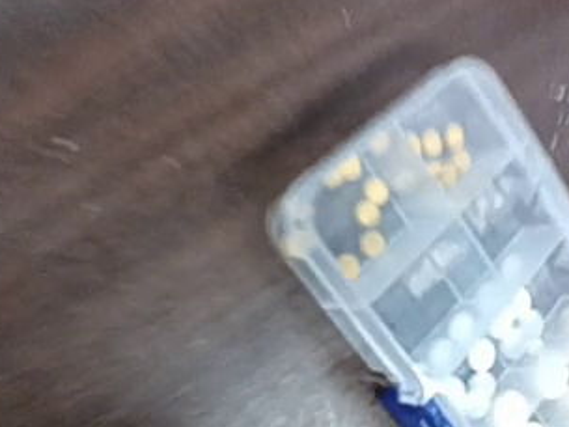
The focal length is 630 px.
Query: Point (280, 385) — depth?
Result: Point (280, 385) sits about 5.4 in away.
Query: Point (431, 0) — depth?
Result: Point (431, 0) sits about 6.7 in away.
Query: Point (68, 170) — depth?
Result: Point (68, 170) sits about 5.0 in away.
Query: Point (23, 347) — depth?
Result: Point (23, 347) sits about 4.6 in away.
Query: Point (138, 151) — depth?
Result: Point (138, 151) sits about 5.2 in away.
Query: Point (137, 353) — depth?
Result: Point (137, 353) sits about 4.9 in away.
